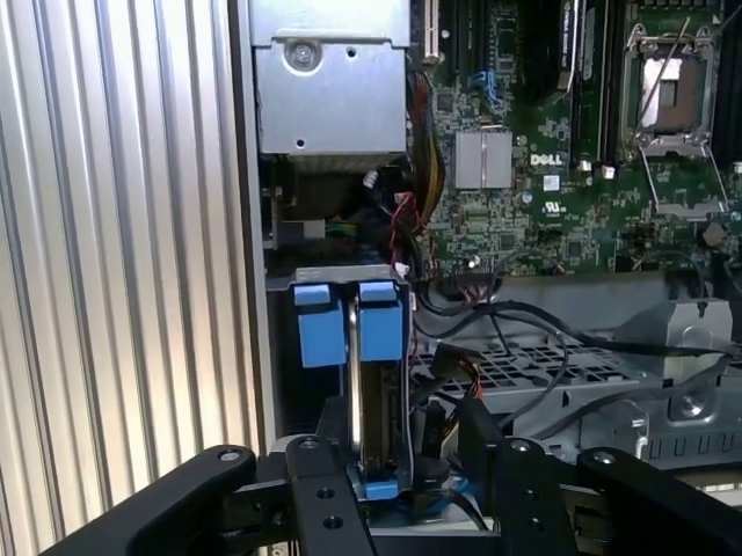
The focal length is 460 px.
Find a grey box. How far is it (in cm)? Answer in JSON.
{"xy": [482, 151], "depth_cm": 34.4}
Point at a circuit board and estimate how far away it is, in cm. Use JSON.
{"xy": [591, 219], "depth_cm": 37.2}
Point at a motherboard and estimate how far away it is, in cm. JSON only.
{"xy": [573, 109], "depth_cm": 35.2}
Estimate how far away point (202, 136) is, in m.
0.348
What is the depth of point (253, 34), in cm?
18.4
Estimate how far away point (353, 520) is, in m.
0.081
